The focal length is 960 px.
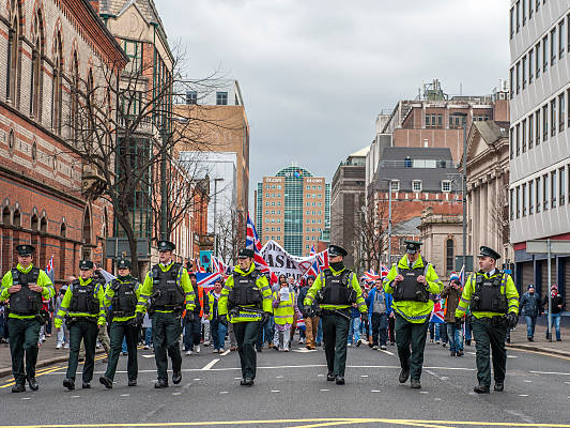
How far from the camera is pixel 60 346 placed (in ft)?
74.7

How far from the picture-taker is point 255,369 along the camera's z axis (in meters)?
13.7

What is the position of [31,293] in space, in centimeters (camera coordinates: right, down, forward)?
(-351, 110, 1330)

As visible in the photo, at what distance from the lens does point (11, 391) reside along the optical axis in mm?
13502

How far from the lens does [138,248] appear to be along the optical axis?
28.8 metres

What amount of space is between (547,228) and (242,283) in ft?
109

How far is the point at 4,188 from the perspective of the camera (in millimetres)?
28962

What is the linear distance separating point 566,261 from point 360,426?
34.8m

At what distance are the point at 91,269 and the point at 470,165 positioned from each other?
63070mm

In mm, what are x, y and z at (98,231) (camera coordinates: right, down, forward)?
(-8410, 798, 43464)

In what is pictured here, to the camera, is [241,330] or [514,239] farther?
[514,239]

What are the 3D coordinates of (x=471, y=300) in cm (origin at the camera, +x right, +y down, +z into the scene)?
(252, 116, 1309)

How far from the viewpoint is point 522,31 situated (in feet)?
160

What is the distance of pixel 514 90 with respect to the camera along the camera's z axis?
50.5 metres

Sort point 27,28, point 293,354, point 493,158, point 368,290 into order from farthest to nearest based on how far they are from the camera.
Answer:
point 493,158 → point 27,28 → point 368,290 → point 293,354

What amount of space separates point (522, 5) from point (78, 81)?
926 inches

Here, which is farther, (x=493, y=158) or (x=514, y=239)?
(x=493, y=158)

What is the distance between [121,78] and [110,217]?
391 inches

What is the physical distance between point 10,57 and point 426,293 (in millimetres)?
20656

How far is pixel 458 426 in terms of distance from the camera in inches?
374

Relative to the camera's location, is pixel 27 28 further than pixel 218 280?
Yes

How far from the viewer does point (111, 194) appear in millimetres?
27938

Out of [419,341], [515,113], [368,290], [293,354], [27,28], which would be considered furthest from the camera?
[515,113]
